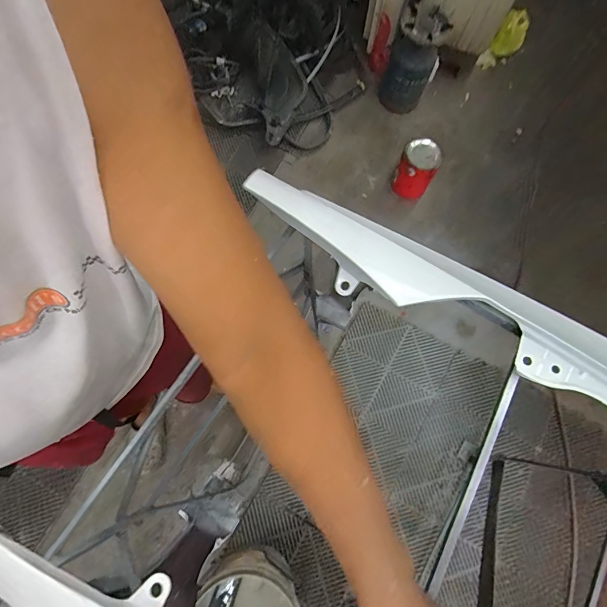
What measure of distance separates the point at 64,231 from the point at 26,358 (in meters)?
0.139

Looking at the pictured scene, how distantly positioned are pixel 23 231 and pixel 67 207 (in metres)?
0.026

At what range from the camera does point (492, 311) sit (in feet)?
1.507

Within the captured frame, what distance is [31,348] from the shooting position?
281mm

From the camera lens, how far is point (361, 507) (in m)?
0.286

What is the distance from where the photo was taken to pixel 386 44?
1.616m

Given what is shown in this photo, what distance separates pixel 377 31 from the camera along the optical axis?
163.1 cm

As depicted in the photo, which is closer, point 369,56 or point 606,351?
point 606,351

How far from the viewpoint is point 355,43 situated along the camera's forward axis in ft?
5.929

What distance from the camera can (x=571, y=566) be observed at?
120.2cm

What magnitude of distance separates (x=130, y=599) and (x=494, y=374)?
138.0 cm

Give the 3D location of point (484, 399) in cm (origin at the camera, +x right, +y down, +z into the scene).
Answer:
(66.0, 35.2, 134.6)

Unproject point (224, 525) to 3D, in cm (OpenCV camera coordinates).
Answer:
(-21.5, 60.6, 100.7)

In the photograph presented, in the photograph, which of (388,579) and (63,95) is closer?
(63,95)

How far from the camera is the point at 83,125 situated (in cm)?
16.6

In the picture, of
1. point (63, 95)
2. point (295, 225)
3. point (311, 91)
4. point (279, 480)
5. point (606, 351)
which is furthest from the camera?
point (311, 91)

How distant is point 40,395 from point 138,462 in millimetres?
1100

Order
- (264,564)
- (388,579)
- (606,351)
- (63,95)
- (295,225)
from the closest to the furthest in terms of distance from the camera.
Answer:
(63,95) → (388,579) → (295,225) → (606,351) → (264,564)

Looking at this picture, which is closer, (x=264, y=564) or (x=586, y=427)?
(x=264, y=564)

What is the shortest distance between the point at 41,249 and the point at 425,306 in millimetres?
1438

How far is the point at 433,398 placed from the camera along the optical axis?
1368mm

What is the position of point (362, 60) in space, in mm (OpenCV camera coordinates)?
(290, -1191, 1811)

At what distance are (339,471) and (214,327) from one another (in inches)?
5.70
